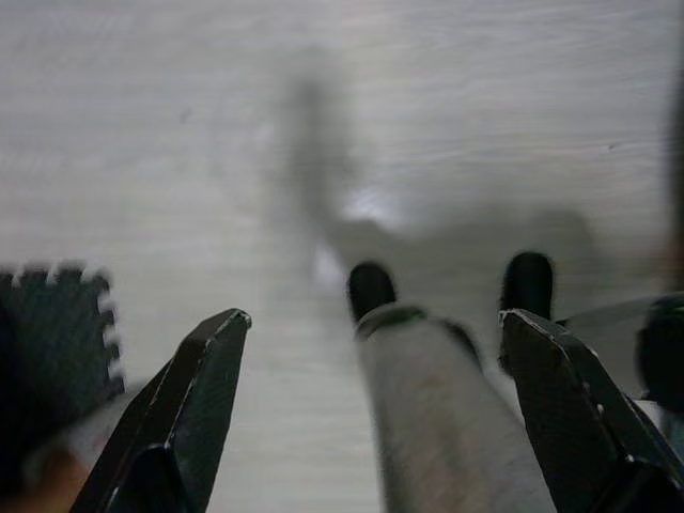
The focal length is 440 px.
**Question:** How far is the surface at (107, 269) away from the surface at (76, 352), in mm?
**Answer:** 138

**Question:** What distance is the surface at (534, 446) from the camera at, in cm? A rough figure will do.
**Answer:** 9

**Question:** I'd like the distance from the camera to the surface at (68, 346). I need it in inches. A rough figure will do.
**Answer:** 26

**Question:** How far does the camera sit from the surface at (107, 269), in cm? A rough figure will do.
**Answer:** 67

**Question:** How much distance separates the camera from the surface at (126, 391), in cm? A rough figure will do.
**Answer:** 70

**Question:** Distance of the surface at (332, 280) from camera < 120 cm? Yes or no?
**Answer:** yes

